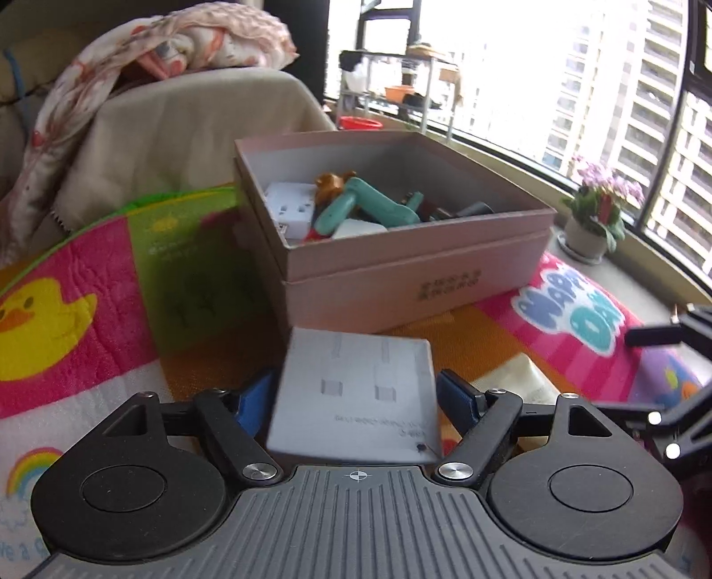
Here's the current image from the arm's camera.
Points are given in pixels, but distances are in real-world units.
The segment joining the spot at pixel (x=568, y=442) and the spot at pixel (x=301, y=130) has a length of 41.9 centimetres.
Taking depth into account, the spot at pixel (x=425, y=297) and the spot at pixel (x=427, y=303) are 0.7 centimetres apart.
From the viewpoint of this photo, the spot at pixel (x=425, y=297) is 19.3 centimetres away.
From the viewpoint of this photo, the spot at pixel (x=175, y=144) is 30.5 centimetres away.
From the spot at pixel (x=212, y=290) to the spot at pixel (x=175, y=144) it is 21.4 centimetres.
